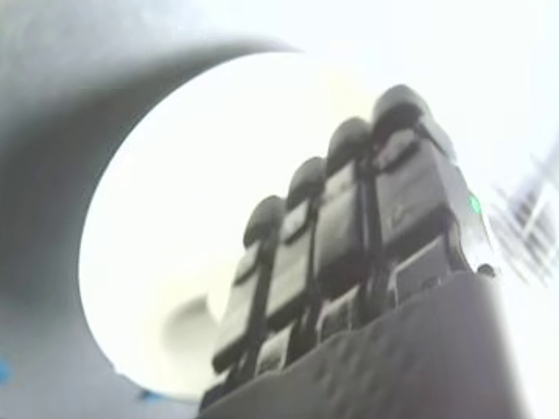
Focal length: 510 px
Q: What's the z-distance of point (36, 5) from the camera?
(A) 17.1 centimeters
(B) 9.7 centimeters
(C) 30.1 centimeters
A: A
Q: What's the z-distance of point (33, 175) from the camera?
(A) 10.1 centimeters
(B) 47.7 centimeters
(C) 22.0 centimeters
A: C
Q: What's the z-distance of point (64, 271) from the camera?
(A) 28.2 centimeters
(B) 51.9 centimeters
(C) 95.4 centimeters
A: A
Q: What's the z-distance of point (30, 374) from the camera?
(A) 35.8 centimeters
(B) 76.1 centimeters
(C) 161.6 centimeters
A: A
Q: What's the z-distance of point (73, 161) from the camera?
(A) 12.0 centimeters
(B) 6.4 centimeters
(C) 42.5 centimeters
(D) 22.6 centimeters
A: D
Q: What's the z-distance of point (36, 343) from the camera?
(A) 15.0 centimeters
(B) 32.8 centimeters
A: B
